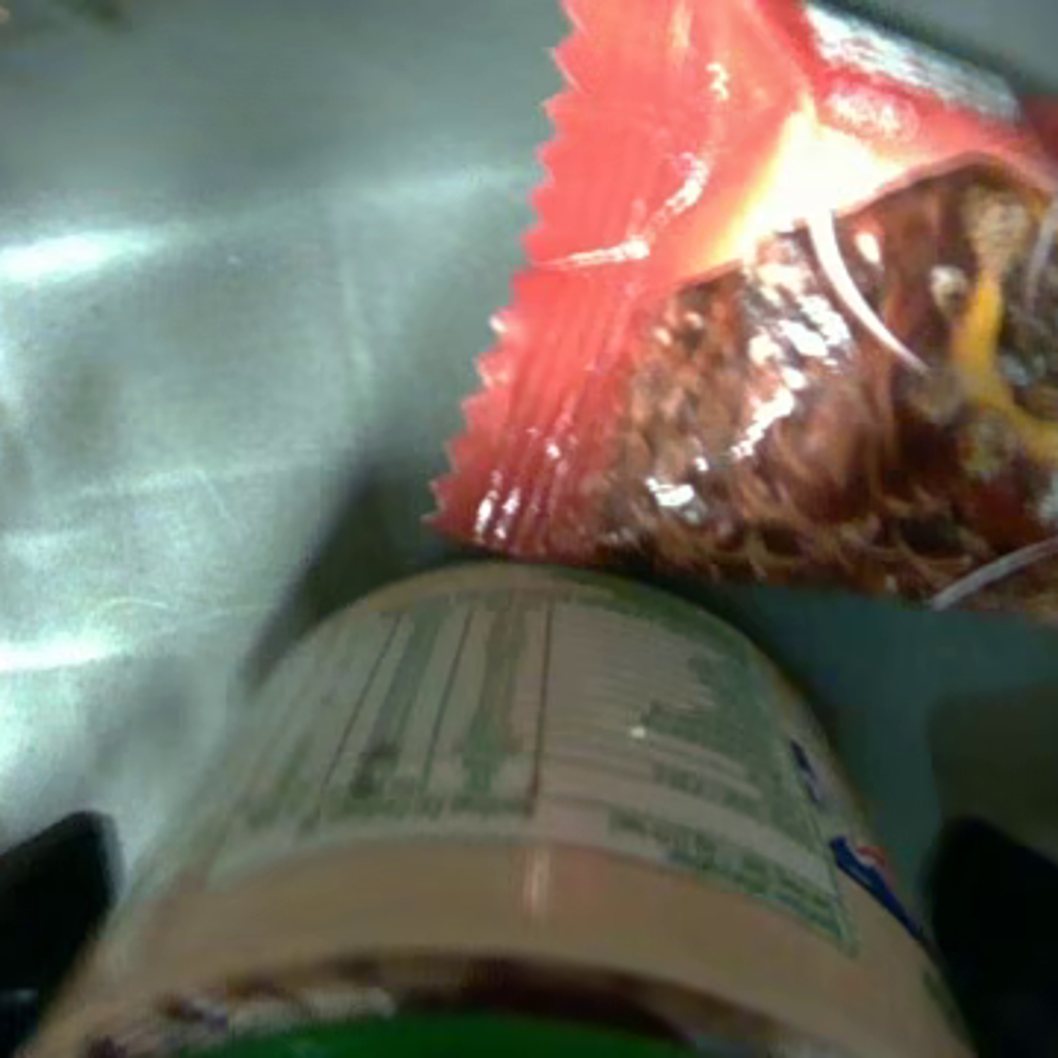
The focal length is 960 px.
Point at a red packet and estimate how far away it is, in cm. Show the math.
Pixel: (962, 342)
Opposite edges: (939, 604), (1008, 88)
Size in the image = √((1008 − 939)² + (604 − 88)²) = 521 px
Physical size ≈ 4.2 cm
Distance = focal length × physical size / size in the image = 960 × 4.2 / 521 = 7.7 cm
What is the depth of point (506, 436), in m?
0.088
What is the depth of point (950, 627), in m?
0.099
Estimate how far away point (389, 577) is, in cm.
10.2
